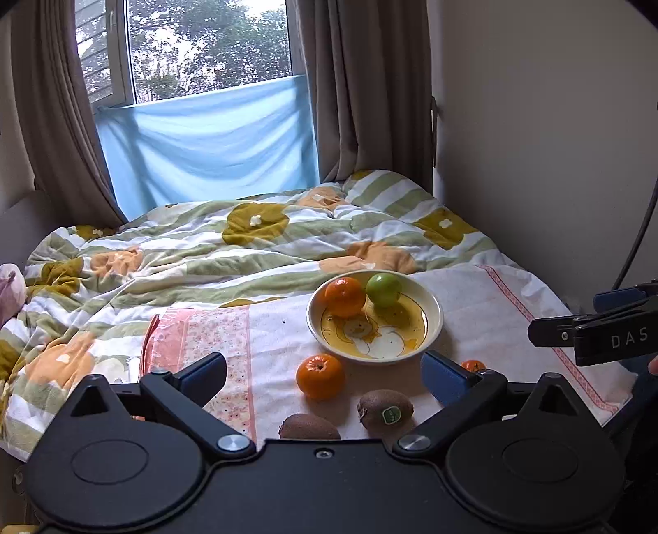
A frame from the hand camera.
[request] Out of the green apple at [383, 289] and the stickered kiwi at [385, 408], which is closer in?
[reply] The stickered kiwi
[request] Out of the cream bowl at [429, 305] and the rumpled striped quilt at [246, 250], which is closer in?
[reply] The cream bowl
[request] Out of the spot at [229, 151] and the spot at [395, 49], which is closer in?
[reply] The spot at [395, 49]
